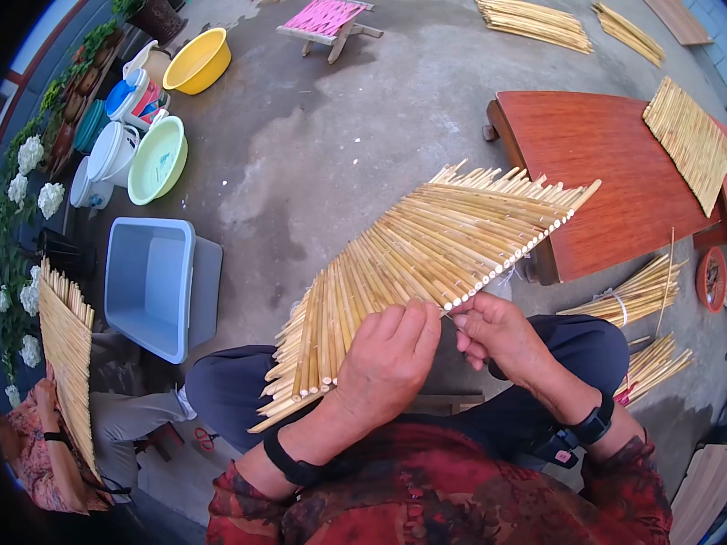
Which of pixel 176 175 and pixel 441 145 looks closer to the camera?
pixel 441 145

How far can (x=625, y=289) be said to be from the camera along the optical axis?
0.523 m

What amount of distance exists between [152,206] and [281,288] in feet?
2.429

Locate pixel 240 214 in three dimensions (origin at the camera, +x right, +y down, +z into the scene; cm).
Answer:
(-39.4, -18.0, 81.7)

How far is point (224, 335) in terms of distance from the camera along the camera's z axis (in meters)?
0.813

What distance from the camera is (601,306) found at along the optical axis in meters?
0.528

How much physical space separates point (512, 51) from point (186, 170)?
51.34 inches

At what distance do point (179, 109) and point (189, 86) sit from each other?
0.391ft

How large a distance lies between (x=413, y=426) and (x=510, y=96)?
0.693 meters

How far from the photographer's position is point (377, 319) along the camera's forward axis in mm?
248

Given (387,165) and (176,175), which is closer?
(387,165)

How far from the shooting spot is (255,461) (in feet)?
0.754

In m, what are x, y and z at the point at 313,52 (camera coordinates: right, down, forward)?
(-0.207, -0.807, 0.787)

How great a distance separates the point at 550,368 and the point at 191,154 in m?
1.226

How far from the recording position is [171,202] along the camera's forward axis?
89.0cm

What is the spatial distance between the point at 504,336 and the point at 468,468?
0.140m

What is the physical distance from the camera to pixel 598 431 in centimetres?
17.2

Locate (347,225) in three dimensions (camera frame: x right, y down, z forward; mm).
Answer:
(-43, -125, 745)

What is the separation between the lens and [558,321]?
0.342 m

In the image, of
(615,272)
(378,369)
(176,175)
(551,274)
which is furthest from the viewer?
(176,175)

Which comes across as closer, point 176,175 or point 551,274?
point 551,274

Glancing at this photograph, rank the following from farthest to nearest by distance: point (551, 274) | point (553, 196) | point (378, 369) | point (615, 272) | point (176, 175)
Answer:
point (176, 175)
point (615, 272)
point (551, 274)
point (553, 196)
point (378, 369)

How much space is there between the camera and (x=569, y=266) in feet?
1.490
